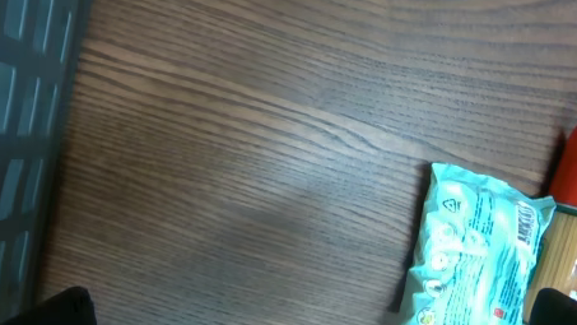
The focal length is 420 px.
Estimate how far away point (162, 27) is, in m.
0.255
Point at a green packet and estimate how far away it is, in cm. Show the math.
Location: (484, 223)
Edges: (413, 265), (525, 291)
Apparent span = sqrt((525 - 413)^2 + (291 - 265)^2) = 115 px
Actual span: about 6.8 cm
Depth = focal length * actual span / apparent span = 420 * 6.8 / 115 = 24.8 cm
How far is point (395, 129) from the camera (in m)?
0.270
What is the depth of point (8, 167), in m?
0.189
